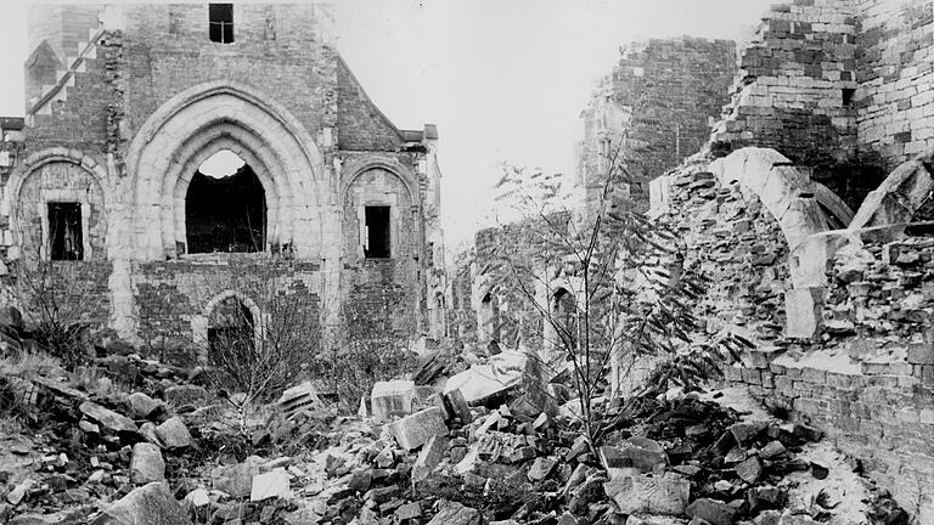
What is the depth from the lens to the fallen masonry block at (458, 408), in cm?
808.6
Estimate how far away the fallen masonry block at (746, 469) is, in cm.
568.0
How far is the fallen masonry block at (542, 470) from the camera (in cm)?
646.9
